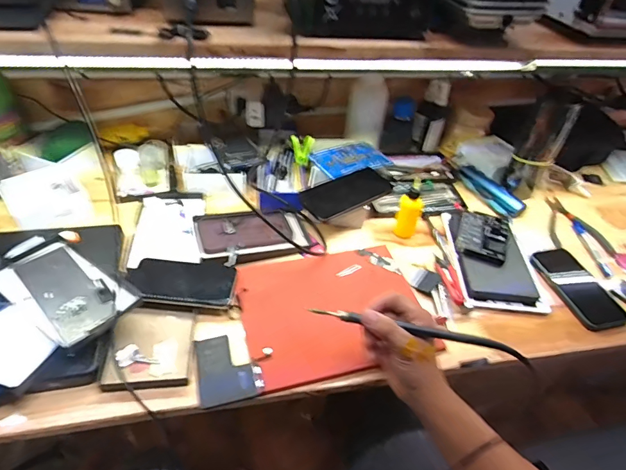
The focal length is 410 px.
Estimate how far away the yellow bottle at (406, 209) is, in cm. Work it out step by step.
Opposite edges: (413, 186), (399, 238)
Real span ≈ 8.9 cm
Apparent span = √((413 − 399)² + (238 − 186)²) = 54 px
Distance from the camera = focal length × real span / apparent span = 410 × 8.9 / 54 = 67.6 cm
